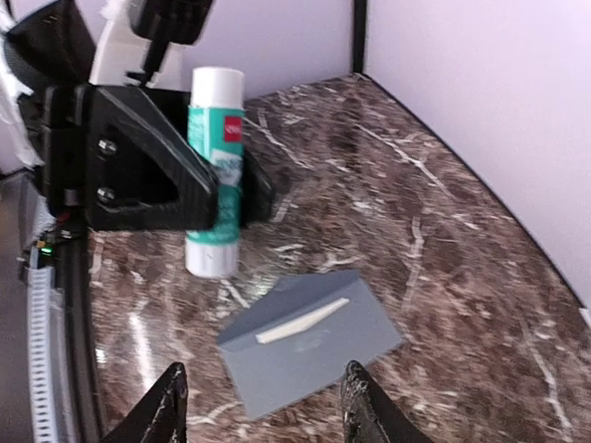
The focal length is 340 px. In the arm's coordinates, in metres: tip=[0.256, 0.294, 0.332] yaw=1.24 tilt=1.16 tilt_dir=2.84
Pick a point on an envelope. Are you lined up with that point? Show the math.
Envelope: pixel (291, 343)
Spot straight below the gripper: (285, 432)
Error right in the image ≈ 0.010 m
Error up in the image ≈ 0.113 m
Image right, in the arm's axes = (cos(yaw), sin(yaw)) = (cos(1.24), sin(1.24)) = (0.325, 0.946)
Image up, in the arm's axes = (-sin(yaw), cos(yaw)) = (-0.946, 0.325)
Move = error right × image right + error up × image up = 0.010 × (0.325, 0.946) + 0.113 × (-0.946, 0.325) = (-0.104, 0.046) m
Target = tip + move = (0.256, 0.294) + (-0.104, 0.046) = (0.152, 0.340) m
Length of the move = √((-0.104)² + 0.046²) = 0.114 m
Lined up (within 0.02 m)? 0.114 ≥ 0.02, so no
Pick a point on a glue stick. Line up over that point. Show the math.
Glue stick: pixel (216, 110)
Spot straight below the gripper: (285, 432)
Error right in the image ≈ -0.013 m
Error up in the image ≈ 0.077 m
Image right, in the arm's axes = (cos(yaw), sin(yaw)) = (cos(1.24), sin(1.24)) = (0.325, 0.946)
Image up, in the arm's axes = (-sin(yaw), cos(yaw)) = (-0.946, 0.325)
Move = error right × image right + error up × image up = -0.013 × (0.325, 0.946) + 0.077 × (-0.946, 0.325) = (-0.077, 0.013) m
Target = tip + move = (0.256, 0.294) + (-0.077, 0.013) = (0.179, 0.307) m
Length of the move = √((-0.077)² + 0.013²) = 0.078 m
Lined up before moving (within 0.02 m)? 0.078 ≥ 0.02, so no
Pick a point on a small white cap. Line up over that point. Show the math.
Small white cap: pixel (218, 87)
Spot straight below the gripper: (285, 432)
Error right in the image ≈ -0.012 m
Error up in the image ≈ 0.083 m
Image right, in the arm's axes = (cos(yaw), sin(yaw)) = (cos(1.24), sin(1.24)) = (0.325, 0.946)
Image up, in the arm's axes = (-sin(yaw), cos(yaw)) = (-0.946, 0.325)
Move = error right × image right + error up × image up = -0.012 × (0.325, 0.946) + 0.083 × (-0.946, 0.325) = (-0.082, 0.016) m
Target = tip + move = (0.256, 0.294) + (-0.082, 0.016) = (0.174, 0.310) m
Length of the move = √((-0.082)² + 0.016²) = 0.084 m
Lined up before moving (within 0.02 m)? 0.084 ≥ 0.02, so no
